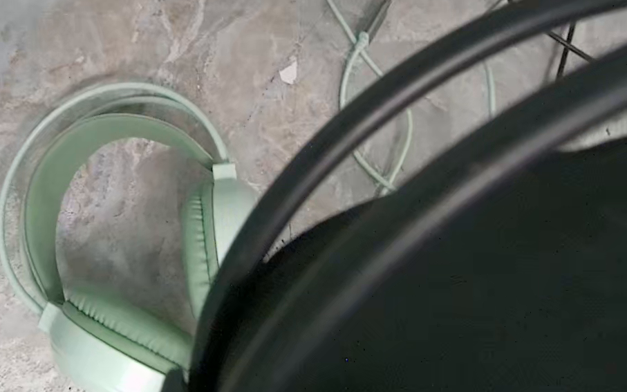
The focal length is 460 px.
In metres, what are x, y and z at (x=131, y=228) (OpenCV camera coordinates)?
(-0.149, 0.026, 0.363)

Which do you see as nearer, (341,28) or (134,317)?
(134,317)

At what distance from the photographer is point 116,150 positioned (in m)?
0.371

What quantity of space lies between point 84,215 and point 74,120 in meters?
0.079

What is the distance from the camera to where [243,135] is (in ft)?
1.279

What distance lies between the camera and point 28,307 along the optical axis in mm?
340

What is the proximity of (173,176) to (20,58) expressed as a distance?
18.2 cm

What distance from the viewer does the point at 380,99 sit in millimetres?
77

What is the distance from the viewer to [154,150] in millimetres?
377

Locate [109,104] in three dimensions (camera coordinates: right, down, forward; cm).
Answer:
(-17.6, -7.3, 37.0)

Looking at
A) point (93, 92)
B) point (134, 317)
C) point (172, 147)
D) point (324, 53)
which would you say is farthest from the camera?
point (324, 53)

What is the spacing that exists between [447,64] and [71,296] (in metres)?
0.276

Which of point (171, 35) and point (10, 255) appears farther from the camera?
point (171, 35)

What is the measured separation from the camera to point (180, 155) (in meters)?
0.379

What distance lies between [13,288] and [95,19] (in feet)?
0.767

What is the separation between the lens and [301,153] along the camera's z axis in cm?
7.8

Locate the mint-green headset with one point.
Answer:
(119, 330)

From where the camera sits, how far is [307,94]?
40.4 centimetres
